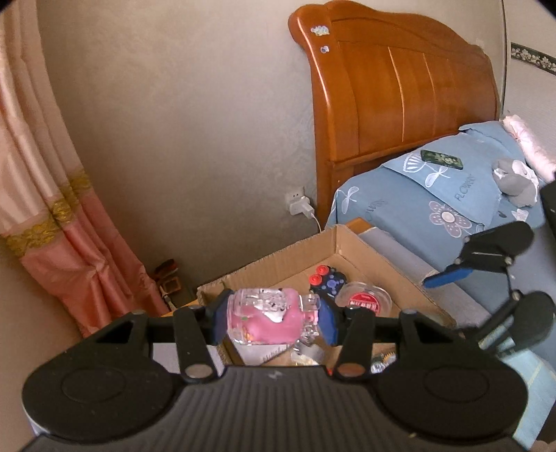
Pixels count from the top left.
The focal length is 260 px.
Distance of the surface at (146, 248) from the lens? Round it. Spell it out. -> eighty-four centimetres
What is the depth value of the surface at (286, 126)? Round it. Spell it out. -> eighty-six centimetres
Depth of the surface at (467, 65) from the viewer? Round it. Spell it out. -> ninety-five centimetres
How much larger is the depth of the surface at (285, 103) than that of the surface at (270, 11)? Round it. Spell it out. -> twenty-two centimetres
